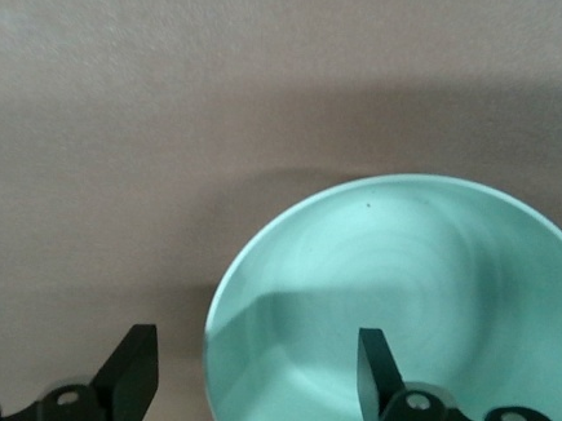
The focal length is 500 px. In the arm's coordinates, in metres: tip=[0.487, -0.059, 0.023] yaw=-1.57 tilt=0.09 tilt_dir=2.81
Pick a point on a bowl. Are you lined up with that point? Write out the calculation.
Bowl: at (426, 304)
Spot straight below the gripper: (260, 344)
Gap right in the image ≈ 0.061 m
Gap up in the image ≈ 0.010 m
Image right, in the arm's axes = (cos(yaw), sin(yaw)) = (cos(-1.57), sin(-1.57)) = (0.001, -1.000)
Image up, in the arm's axes = (-sin(yaw), cos(yaw)) = (1.000, 0.001)
Move = gap right × image right + gap up × image up = 0.061 × (0.001, -1.000) + 0.010 × (1.000, 0.001) = (0.010, -0.061) m
New position = tip + move = (0.487, -0.059) + (0.010, -0.061) = (0.497, -0.120) m
Length of the move = √(0.010² + (-0.061)²) = 0.062 m
Lined up (within 0.02 m)? 0.062 ≥ 0.02, so no
